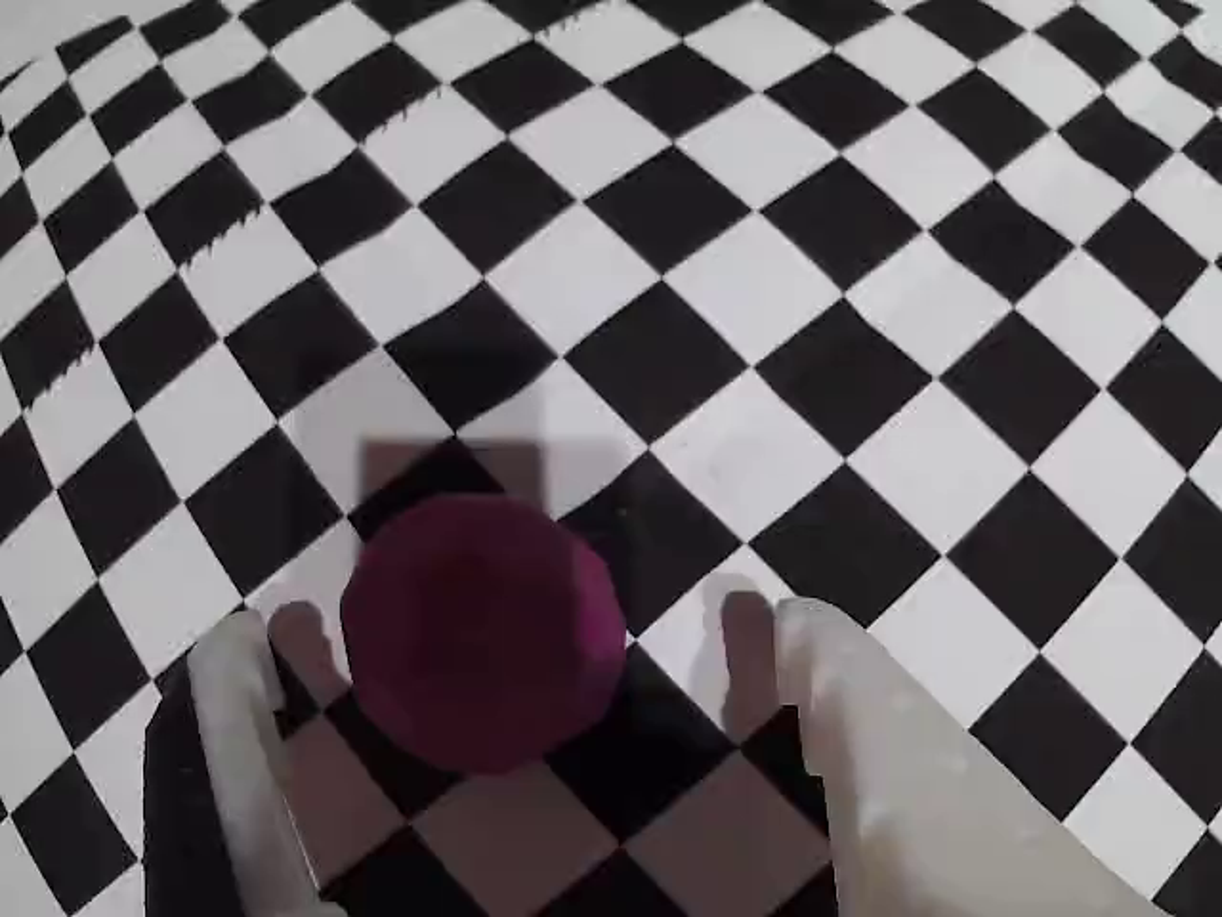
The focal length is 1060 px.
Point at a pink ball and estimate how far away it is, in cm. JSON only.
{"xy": [485, 639], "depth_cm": 10.8}
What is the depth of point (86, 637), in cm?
13.6
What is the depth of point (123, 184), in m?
0.173
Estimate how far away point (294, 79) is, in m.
0.184
